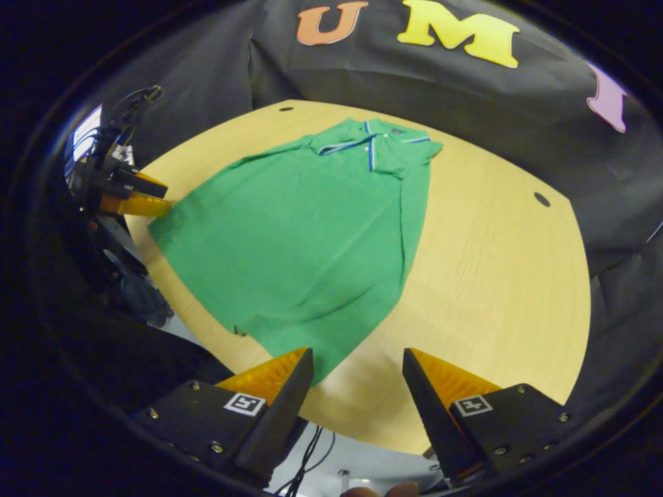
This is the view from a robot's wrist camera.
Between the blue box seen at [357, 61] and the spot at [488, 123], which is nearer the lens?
I can't answer that: there isn't a blue box in the photo.
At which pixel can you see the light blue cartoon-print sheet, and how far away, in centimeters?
No light blue cartoon-print sheet in view, so I can't say.
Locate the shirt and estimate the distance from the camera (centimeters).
[303, 234], 27.0 cm
